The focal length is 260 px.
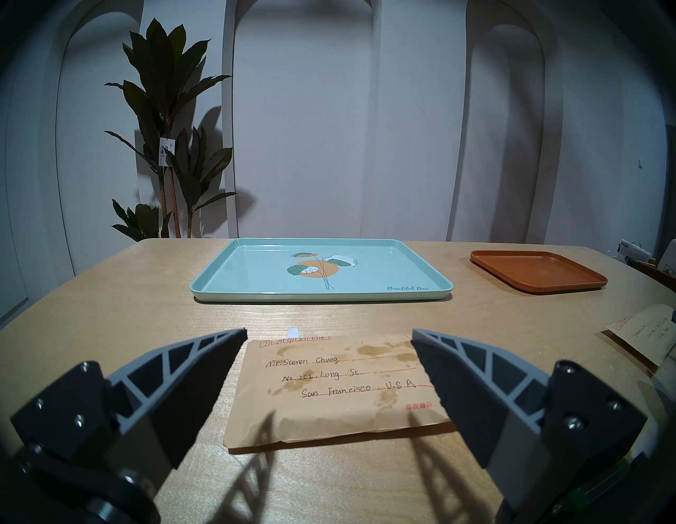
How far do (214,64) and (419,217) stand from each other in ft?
4.513

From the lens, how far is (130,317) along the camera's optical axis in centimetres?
25.9

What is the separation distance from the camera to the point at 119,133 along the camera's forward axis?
1.268 metres

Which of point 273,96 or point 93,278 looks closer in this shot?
point 93,278

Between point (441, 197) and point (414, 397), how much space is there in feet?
5.013

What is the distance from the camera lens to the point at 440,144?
54.55 inches

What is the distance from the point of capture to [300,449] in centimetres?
14.4

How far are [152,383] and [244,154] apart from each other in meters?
1.611

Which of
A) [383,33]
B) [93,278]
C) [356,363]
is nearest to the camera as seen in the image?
[356,363]

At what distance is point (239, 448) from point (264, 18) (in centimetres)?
185.7

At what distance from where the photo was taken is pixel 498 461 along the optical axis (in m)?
0.059

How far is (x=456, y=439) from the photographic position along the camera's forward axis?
0.150 meters

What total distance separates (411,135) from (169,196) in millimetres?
1303

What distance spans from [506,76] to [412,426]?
217.4cm

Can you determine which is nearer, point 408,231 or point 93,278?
point 93,278

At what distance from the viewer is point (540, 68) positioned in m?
1.430

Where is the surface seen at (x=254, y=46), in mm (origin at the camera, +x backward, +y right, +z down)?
(-1266, -442, -1199)

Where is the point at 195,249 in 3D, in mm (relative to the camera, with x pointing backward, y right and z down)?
(-479, -266, -20)

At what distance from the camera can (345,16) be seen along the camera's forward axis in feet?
4.106

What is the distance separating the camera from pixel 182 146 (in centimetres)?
111.2

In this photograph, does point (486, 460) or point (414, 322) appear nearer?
point (486, 460)

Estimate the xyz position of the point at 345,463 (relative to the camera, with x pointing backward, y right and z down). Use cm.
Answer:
(-13.7, 0.7, 11.8)

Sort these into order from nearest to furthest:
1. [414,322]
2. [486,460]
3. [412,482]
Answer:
[486,460], [412,482], [414,322]
